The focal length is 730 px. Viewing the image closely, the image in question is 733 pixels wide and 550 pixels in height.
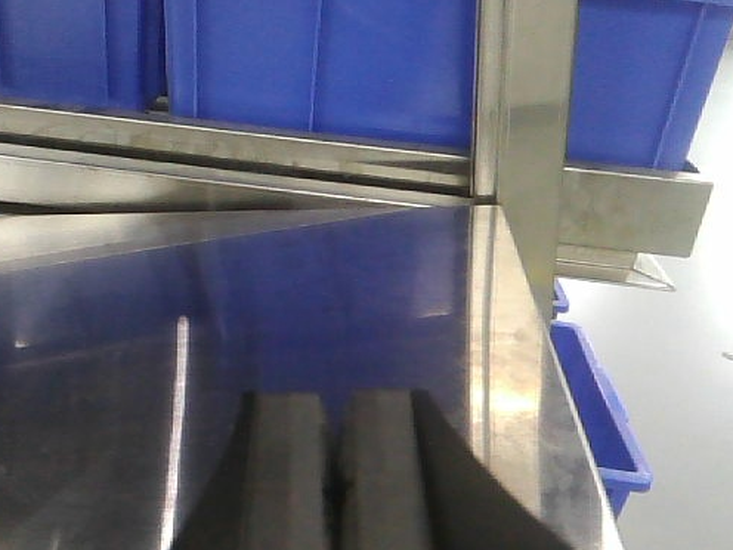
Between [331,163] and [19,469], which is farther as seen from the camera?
[331,163]

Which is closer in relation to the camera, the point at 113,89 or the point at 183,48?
the point at 183,48

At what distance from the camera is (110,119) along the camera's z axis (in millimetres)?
561

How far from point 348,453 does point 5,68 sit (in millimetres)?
665

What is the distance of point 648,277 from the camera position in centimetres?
65.8

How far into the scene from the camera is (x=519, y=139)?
0.52m

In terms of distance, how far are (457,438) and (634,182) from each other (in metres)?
0.52

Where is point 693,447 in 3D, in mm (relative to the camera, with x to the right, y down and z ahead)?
(582, 306, 1353)

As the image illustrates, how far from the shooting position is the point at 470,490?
0.288ft

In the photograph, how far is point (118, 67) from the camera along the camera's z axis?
0.64 metres

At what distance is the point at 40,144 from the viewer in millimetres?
564

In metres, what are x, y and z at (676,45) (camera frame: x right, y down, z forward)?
(0.229, -0.171, 0.549)

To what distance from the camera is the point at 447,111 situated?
586 millimetres

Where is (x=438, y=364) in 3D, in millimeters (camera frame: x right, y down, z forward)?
(36, 45, 372)

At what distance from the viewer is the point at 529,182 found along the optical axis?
1.742 ft

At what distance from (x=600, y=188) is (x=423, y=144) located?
143mm

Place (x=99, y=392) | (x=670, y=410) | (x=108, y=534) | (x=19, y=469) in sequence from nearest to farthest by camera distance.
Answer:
(x=108, y=534)
(x=19, y=469)
(x=99, y=392)
(x=670, y=410)

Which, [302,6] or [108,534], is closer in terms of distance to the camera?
[108,534]

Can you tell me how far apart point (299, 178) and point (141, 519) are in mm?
346

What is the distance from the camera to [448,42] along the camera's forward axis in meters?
0.56

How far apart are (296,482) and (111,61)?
2.064 feet

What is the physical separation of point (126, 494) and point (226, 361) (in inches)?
3.78

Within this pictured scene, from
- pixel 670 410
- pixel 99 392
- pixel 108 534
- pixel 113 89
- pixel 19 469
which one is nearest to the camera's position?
pixel 108 534
